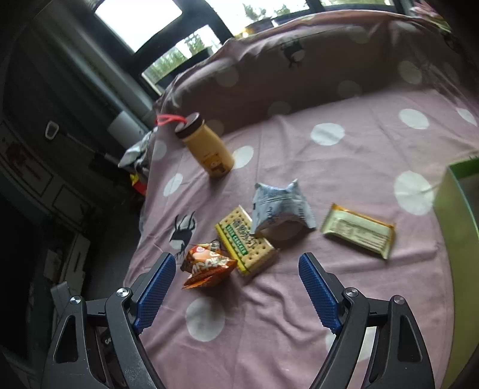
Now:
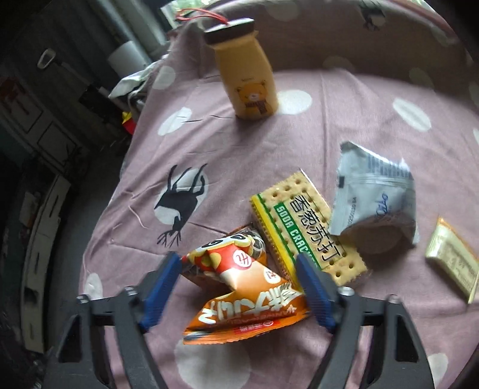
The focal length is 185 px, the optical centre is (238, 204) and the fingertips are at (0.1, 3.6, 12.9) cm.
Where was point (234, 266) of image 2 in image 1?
[196, 252]
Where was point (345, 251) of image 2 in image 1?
[260, 241]
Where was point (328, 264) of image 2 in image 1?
[251, 248]
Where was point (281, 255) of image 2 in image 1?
[229, 249]
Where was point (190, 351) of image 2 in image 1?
[193, 313]
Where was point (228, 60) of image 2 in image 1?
[193, 146]
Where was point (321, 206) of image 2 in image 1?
[248, 221]
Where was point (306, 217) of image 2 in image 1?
[240, 228]
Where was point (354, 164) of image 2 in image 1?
[259, 194]
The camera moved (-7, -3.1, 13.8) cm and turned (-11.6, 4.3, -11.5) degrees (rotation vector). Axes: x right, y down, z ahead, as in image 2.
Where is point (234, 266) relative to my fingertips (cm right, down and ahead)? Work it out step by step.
Match in image 1: (196, 252)
Lens distortion: small
Without the rotation = (196, 252) rotated by (11.6, -4.3, 11.5) degrees = (177, 204)
Parallax in y = 204 - 266 = -62 px
Pixels from centre = 204 - 204 = 0 px
Depth = (focal length * move down - pixels from centre * move ahead) / parallax = (185 * (-3.1) - 0 * 13.8) / (-62) = (-573.5 - 0) / (-62) = -573.5 / (-62) = 9.2 cm
Right of the camera = (x - centre x) * depth / focal length = (234 - 238) * 9.2 / 185 = -0.2 cm
Down from the camera = (y - centre y) * depth / focal length = (266 - 204) * 9.2 / 185 = 3.1 cm
Offset = (right, down, depth) - fingertips = (-0.2, 3.1, 9.2) - (0.1, 3.6, 12.9) = (-0.3, -0.5, -3.7) cm
Between the fingers? maybe
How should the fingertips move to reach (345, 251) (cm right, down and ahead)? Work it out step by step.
Match in image 1: (260, 241)
Lens distortion: too large to triangulate
Estimated depth ~ 11.1 cm
Right of the camera ~ 7.6 cm
Down from the camera ~ 3.3 cm
Offset = (right, down, depth) - fingertips = (7.6, 3.3, 11.1) - (0.1, 3.6, 12.9) = (7.5, -0.3, -1.8) cm
Between the fingers? no
